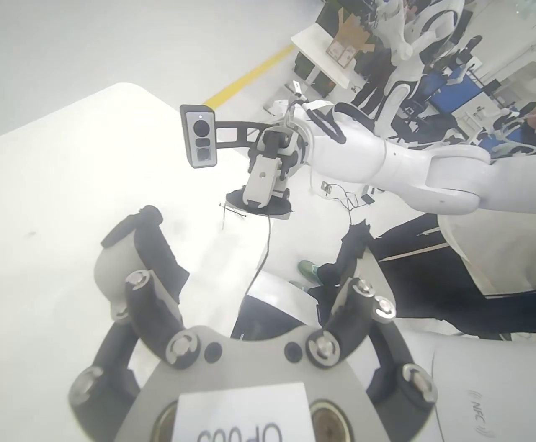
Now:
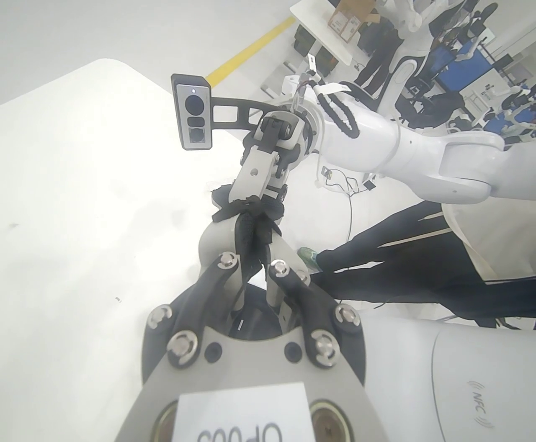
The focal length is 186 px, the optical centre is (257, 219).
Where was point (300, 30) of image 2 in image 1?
[300, 57]
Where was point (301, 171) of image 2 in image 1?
[301, 186]
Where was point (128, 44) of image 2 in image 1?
[141, 68]
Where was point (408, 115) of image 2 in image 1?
[404, 134]
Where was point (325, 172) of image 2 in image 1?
[325, 186]
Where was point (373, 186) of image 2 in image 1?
[372, 200]
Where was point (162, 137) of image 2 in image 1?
[173, 153]
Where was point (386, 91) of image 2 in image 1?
[382, 111]
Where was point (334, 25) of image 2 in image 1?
[332, 53]
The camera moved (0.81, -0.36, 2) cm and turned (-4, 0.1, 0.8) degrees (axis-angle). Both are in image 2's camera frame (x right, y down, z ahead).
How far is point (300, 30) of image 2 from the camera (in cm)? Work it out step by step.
In image 1: (300, 57)
Lens distortion: small
Without the rotation = (300, 57) rotated by (4, -0.1, -0.8) degrees = (300, 32)
Parallax in y = 32 − 30 = 2 px, too small to triangulate
Depth ≈ 229.8 cm
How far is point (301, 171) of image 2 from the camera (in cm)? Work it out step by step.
In image 1: (301, 186)
Lens distortion: small
Without the rotation = (301, 186) rotated by (4, -0.1, -0.8) degrees = (301, 172)
Parallax in y = 172 − 171 = 1 px, too small to triangulate
Depth ≈ 168.9 cm
